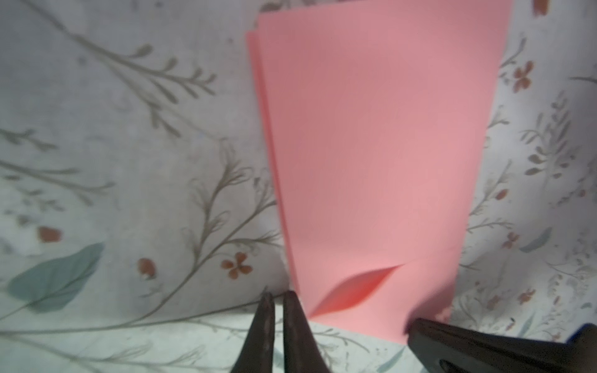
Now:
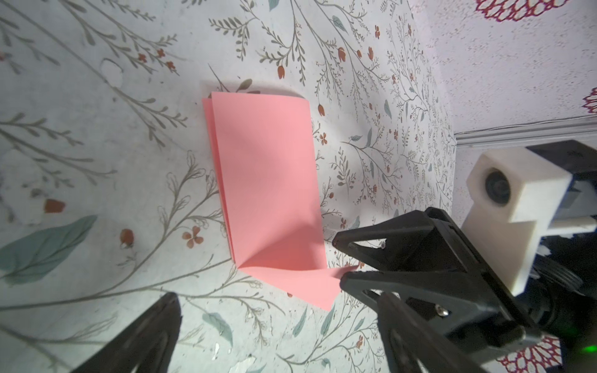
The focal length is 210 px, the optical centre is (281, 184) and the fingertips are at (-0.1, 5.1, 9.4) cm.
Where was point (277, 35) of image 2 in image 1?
out of view
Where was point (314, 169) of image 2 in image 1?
[478, 147]
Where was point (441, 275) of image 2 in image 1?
out of view
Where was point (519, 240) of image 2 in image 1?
out of view
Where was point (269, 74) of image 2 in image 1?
out of view
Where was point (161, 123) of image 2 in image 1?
[168, 95]
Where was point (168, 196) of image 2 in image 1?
[195, 214]
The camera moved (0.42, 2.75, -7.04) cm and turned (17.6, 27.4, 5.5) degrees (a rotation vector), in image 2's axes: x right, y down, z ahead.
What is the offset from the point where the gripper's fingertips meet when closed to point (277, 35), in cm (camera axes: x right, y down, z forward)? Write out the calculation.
Same point in image 1: out of view, so can't triangulate
Depth ≈ 16.9 cm
Right of the camera ≈ -0.3 cm
Down from the camera ≈ -11.3 cm
Offset = (right, down, depth) - fingertips = (-0.3, -11.3, 16.9) - (-0.1, 5.1, 9.4) = (-0.2, -16.4, 7.5) cm
Would the fingertips close on that exact spot? no
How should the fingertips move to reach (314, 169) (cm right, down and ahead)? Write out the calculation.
Same point in image 1: (478, 147)
Lens distortion: small
With the camera's turn undone = (478, 147) rotated by (-17.6, -27.4, -5.5) degrees = (338, 204)
Parallax in y = 204 - 169 = 35 px
Pixels from centre = 204 - 184 = 20 px
Depth = (focal length * move down - pixels from centre * move ahead) / parallax = (210 * 2.75 - 20 * (-7.04)) / 35 = (577.5 - (-140.8)) / 35 = 718.3 / 35 = 20.5 cm
Right of the camera = (x - centre x) * depth / focal length = (314 - 281) * 20.5 / 210 = 3.2 cm
Down from the camera = (y - centre y) * depth / focal length = (169 - 184) * 20.5 / 210 = -1.5 cm
Offset = (right, down, depth) - fingertips = (3.2, -1.5, 20.5) - (-0.1, 5.1, 9.4) = (3.3, -6.6, 11.1) cm
Would the fingertips close on that exact spot? no
